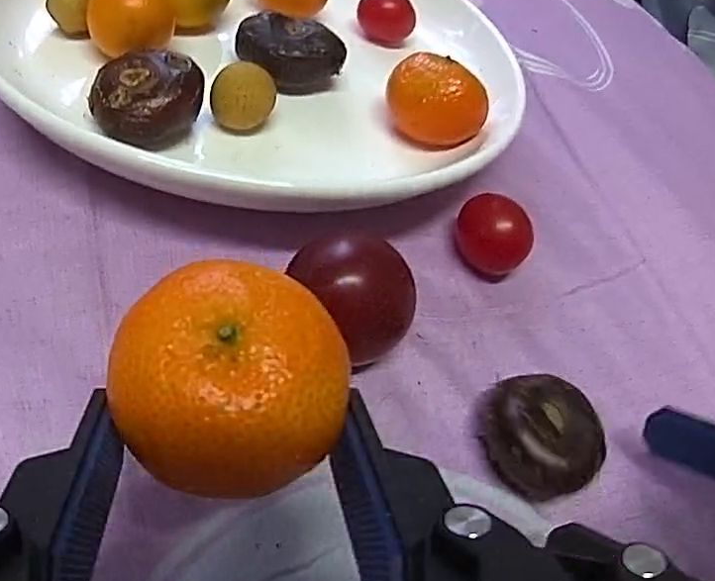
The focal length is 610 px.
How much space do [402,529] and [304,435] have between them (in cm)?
2.7

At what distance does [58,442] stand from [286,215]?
0.369 feet

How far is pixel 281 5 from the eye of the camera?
11.09 inches

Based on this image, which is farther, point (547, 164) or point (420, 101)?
point (547, 164)

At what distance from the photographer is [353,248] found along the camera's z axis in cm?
17.0

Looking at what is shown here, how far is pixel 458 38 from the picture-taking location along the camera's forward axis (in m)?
0.31

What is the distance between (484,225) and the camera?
218 millimetres

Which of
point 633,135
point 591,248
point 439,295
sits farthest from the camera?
point 633,135

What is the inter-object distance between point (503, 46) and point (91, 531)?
0.28 m

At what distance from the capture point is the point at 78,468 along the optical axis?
0.09 m

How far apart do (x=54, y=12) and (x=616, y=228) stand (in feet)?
0.91

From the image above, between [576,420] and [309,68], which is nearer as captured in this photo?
[576,420]

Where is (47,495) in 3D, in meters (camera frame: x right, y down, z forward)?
(-0.045, 0.032, 0.079)

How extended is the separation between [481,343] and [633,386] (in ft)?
0.23

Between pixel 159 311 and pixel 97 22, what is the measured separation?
0.573 ft

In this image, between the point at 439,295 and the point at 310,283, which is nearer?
the point at 310,283

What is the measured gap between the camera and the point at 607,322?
0.24m

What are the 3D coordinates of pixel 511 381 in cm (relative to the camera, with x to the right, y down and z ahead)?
(4.9, 2.8, 18.4)

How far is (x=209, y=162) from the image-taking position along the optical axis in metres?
0.21

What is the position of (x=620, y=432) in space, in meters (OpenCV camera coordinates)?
(0.099, 0.052, 0.207)

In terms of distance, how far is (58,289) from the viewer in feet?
0.56

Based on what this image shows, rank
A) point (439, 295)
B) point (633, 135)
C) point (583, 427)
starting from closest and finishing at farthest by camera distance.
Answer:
1. point (583, 427)
2. point (439, 295)
3. point (633, 135)

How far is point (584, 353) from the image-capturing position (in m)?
0.22
